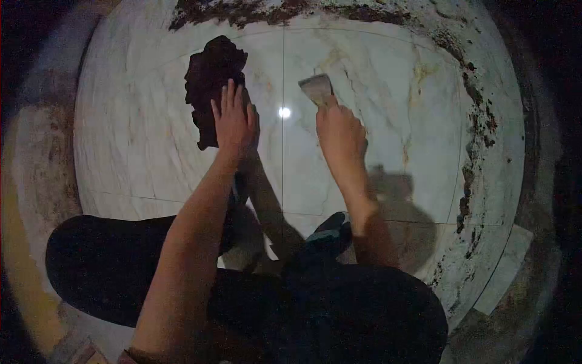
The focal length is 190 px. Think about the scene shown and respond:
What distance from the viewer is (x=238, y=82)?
1.207 ft

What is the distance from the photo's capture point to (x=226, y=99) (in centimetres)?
37.1

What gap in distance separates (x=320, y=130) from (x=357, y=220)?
0.164 metres

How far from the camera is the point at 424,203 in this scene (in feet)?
1.287

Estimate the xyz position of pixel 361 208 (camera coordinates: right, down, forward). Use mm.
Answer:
(120, 12, 271)

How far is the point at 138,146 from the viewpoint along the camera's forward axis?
1.684 feet

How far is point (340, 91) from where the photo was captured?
361 mm

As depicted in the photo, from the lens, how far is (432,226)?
1.332ft

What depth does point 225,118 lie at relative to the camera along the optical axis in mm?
376

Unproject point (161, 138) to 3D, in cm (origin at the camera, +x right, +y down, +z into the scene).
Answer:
(-40.3, -20.2, 49.0)

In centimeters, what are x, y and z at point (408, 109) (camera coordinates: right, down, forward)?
(30.3, -22.1, 33.7)

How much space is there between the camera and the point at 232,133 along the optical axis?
37.0 centimetres

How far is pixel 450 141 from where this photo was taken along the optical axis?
0.330 meters

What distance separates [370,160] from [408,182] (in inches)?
4.62
